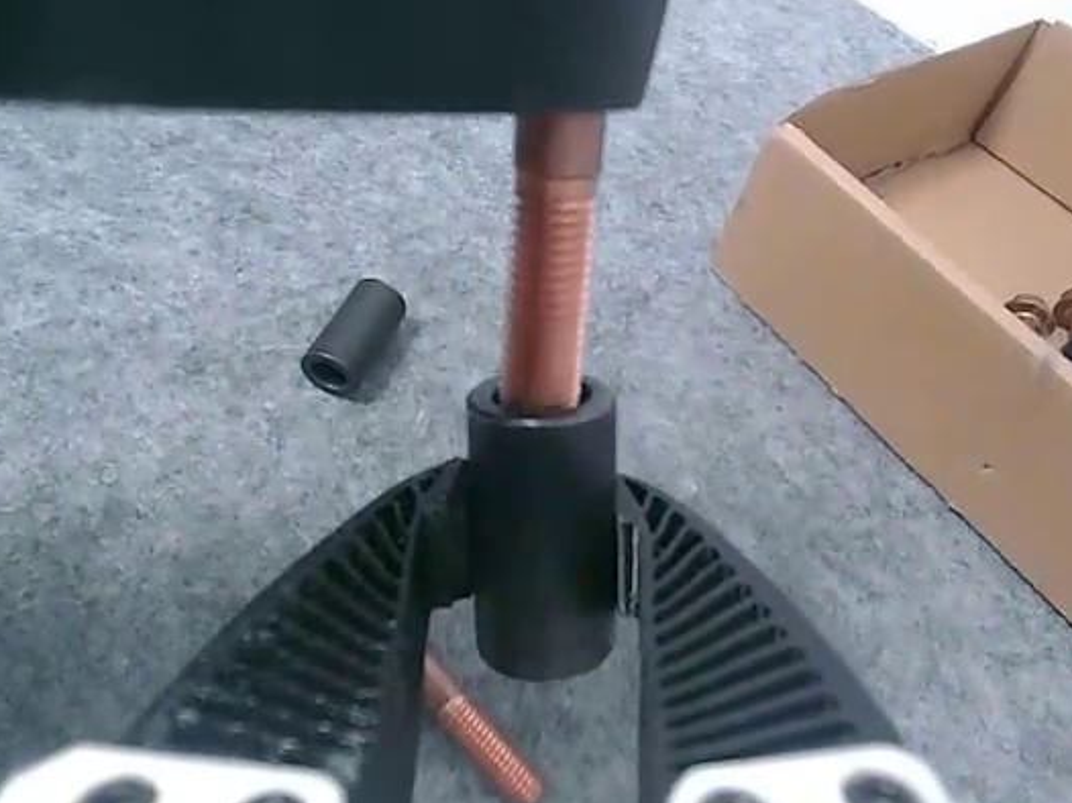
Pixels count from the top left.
Operator: Measure the loose sleeve located at (355, 339) for me, longest side. (in centimeters)
Robot: about 3.8cm
Operator: How far should the jaws open to grab the loose sleeve located at (355, 339), in centimeters?
Robot: about 1.8cm
Operator: Is the loose bolt located at (479, 728) farther from the camera than the black sleeve located at (539, 600), or is it the other way around?
Robot: the loose bolt
